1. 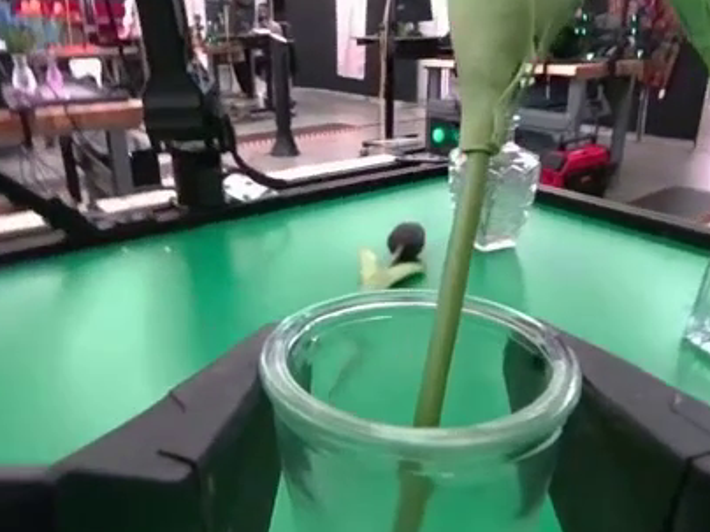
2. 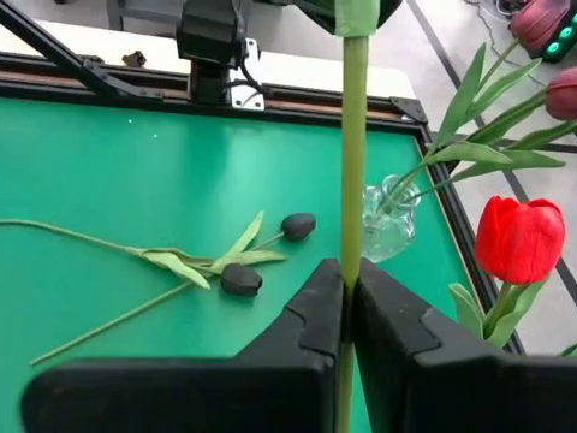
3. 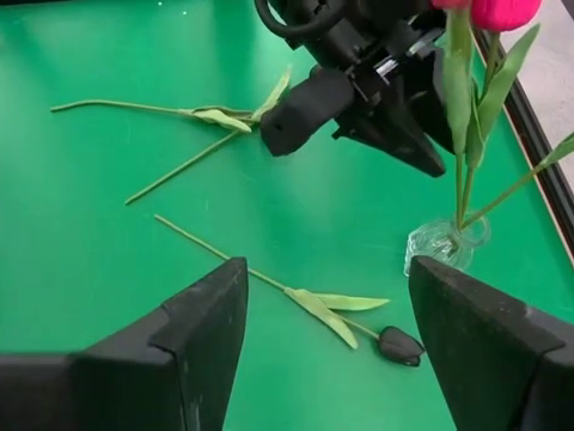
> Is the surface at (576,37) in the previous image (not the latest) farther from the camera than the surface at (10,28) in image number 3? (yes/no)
Yes
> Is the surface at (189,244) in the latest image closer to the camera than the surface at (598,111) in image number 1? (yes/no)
Yes
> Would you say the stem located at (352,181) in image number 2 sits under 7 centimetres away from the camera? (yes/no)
No
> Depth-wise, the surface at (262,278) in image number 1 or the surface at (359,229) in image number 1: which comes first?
surface at (262,278) in image number 1
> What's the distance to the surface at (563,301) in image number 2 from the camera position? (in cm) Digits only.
157
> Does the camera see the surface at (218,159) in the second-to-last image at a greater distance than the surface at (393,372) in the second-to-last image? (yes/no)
Yes
